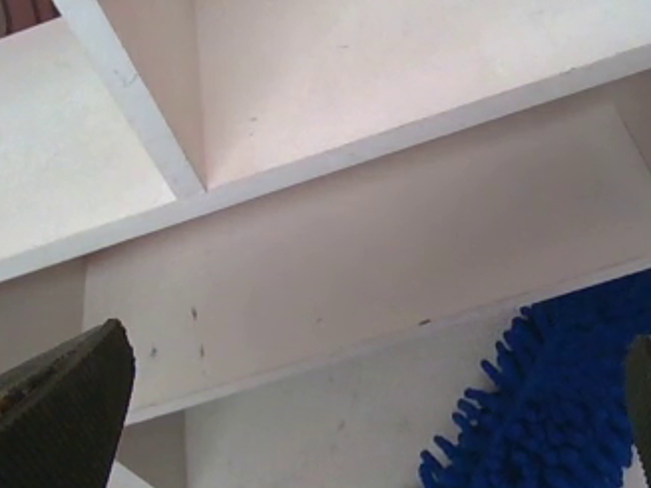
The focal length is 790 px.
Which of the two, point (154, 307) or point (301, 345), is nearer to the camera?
point (301, 345)

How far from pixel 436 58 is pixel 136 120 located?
109mm

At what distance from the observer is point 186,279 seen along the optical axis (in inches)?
17.30

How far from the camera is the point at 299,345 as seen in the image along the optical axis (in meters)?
0.389

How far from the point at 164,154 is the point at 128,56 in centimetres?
4.0

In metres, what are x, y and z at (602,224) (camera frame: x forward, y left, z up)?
(0.375, -0.135, 0.010)

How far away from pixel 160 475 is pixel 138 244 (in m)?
0.139

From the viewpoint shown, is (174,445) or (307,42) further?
(174,445)

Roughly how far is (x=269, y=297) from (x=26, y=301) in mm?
118

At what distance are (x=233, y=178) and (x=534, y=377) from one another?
22.0 centimetres

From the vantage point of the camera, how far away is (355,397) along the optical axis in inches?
19.82

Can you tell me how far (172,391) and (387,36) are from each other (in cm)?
20.6

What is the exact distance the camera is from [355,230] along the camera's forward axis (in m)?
0.421

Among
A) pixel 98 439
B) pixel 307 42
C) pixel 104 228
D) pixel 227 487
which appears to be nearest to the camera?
pixel 98 439

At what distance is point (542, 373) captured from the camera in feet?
1.368

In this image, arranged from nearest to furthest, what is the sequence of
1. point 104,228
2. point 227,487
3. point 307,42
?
point 104,228, point 307,42, point 227,487

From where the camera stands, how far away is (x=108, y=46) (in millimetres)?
235

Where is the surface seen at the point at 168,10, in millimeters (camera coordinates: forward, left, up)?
(309, 60, 89)

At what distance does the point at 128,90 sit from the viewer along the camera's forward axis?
248 mm

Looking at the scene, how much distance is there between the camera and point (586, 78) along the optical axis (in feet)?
0.874

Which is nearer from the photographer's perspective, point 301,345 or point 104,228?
point 104,228

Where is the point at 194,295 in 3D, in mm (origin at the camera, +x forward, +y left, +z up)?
(431, 70, -28)

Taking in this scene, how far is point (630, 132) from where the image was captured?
39.9cm
